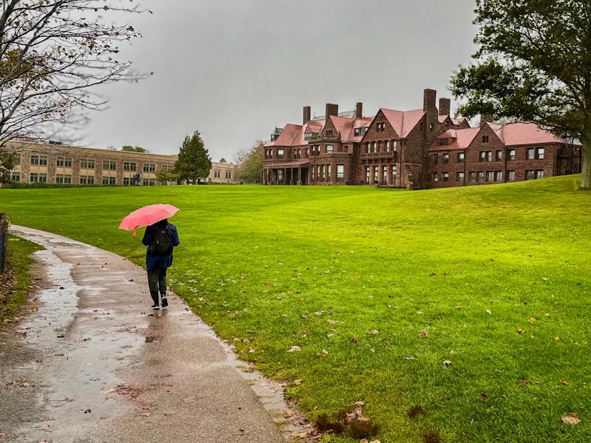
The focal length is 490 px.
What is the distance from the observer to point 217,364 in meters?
8.10

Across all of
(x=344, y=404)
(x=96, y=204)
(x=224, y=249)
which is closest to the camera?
(x=344, y=404)

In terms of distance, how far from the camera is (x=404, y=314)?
389 inches

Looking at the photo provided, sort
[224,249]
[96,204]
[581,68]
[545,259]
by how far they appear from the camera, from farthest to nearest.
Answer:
[96,204], [581,68], [224,249], [545,259]

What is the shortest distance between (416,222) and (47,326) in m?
20.5

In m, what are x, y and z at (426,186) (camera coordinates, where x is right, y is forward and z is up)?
(20.17, 75.05, 5.32)

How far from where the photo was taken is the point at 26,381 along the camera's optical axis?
24.0 feet

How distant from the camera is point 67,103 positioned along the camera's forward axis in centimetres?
1339

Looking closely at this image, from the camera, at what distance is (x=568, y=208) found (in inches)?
1072

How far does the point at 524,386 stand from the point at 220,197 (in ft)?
151

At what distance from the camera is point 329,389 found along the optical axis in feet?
22.4

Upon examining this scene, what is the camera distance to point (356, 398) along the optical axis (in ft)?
21.3

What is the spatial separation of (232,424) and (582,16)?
36080mm

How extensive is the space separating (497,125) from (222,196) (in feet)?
136

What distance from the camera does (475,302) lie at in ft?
34.3

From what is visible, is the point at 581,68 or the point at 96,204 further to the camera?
the point at 96,204

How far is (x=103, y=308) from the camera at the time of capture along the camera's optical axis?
11.9m

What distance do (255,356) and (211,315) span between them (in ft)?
9.88

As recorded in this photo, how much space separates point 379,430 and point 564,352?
11.8ft

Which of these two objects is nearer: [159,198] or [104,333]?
[104,333]

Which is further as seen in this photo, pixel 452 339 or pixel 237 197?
pixel 237 197

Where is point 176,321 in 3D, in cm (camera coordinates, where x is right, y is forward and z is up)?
(-254, 1071, -213)

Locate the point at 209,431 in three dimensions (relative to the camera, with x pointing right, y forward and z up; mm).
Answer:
(-985, 5787, -2396)
